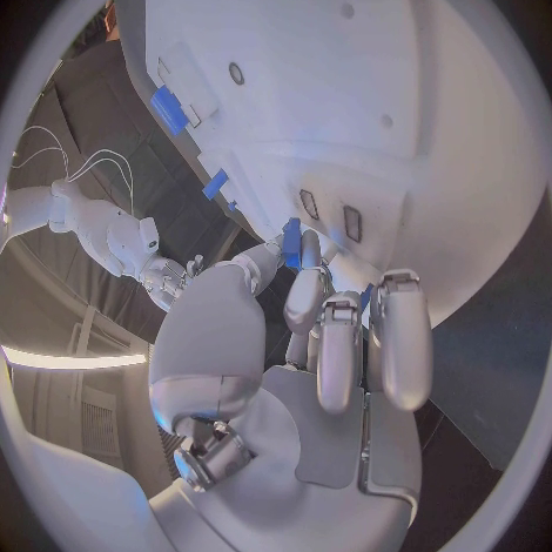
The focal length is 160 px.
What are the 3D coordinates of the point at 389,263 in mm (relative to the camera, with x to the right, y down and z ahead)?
(72, -6, 86)

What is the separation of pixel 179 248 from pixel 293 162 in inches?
41.81

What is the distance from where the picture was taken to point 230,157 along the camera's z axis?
0.168 meters

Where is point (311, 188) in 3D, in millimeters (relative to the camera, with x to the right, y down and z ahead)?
(23, -46, 97)

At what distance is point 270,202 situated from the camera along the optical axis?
18.4 cm

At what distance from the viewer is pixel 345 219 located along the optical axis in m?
0.090

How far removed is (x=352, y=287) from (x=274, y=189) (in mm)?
120

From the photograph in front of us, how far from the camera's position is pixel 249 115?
0.088 meters

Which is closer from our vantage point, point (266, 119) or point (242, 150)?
point (266, 119)

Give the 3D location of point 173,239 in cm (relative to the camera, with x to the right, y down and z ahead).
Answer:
(-65.5, -19.0, 88.8)

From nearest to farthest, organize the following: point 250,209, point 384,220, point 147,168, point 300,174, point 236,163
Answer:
1. point 384,220
2. point 300,174
3. point 236,163
4. point 250,209
5. point 147,168

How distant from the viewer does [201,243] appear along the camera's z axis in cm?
103.0

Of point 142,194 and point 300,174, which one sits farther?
point 142,194

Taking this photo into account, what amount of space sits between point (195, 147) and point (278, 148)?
10.72 inches

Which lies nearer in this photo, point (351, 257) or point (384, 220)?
point (384, 220)

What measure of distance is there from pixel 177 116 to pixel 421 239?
0.914 feet

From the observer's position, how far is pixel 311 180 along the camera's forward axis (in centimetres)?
9.2

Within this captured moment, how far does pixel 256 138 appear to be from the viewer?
0.332 ft

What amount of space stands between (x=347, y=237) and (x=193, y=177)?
104.2 centimetres

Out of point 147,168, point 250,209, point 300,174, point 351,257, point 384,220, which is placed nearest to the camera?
point 384,220

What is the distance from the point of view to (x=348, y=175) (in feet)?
0.233

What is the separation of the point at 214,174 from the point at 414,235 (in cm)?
28.1

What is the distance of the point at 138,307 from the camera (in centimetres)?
95.2
